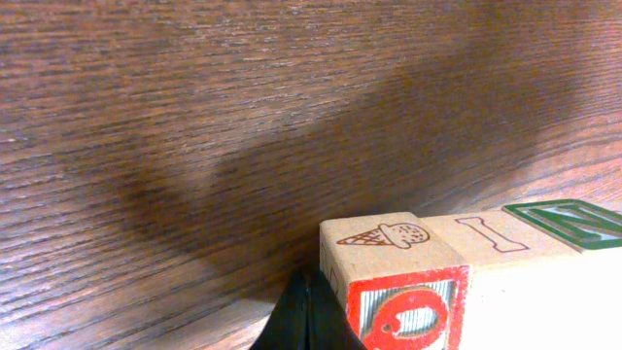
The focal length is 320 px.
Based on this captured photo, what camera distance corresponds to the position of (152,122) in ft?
0.22

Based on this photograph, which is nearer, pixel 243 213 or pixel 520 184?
pixel 243 213

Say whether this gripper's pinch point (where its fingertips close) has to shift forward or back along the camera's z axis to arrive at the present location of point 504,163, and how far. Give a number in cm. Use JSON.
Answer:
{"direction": "forward", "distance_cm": 3.8}

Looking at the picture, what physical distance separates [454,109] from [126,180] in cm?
10.3

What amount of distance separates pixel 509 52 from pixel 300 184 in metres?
0.10

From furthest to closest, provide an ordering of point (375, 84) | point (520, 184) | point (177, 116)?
point (520, 184), point (375, 84), point (177, 116)

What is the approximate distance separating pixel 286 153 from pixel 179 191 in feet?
0.09

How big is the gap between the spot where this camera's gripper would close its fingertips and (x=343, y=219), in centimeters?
2.3

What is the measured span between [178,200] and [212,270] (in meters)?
0.02

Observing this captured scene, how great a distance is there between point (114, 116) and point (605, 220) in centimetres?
13.9

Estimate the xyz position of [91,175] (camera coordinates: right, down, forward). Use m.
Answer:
(-0.046, 0.000, 0.065)

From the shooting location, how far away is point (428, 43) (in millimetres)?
98

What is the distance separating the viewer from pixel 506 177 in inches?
5.38

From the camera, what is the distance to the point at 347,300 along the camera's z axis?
0.07 meters

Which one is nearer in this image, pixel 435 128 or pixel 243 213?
pixel 243 213

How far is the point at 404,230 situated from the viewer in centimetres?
8.9

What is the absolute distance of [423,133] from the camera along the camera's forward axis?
0.349 ft

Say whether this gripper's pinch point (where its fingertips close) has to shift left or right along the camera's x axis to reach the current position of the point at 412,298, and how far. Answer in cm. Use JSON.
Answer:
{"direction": "right", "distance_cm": 2.4}

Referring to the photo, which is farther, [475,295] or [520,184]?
[520,184]

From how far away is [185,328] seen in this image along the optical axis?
3.29 inches

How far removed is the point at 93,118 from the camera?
0.06m

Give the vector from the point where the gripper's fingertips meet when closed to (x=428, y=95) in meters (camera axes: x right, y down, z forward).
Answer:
(0.039, -0.060, 0.008)

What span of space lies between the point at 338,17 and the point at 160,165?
5.8 cm

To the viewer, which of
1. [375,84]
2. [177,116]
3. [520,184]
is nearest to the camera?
[177,116]

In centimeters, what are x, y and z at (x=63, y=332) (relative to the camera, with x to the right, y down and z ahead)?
(-5.6, 3.5, 7.0)

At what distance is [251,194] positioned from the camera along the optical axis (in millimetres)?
83

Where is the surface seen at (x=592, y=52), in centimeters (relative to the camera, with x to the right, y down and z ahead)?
(12.9, -5.7, 14.4)
